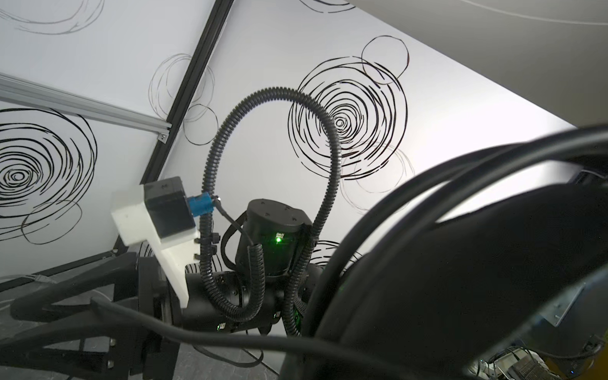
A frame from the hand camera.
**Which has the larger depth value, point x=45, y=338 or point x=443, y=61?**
point x=443, y=61

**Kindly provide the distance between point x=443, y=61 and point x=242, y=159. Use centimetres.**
59.5

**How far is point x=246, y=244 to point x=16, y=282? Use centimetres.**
71.5

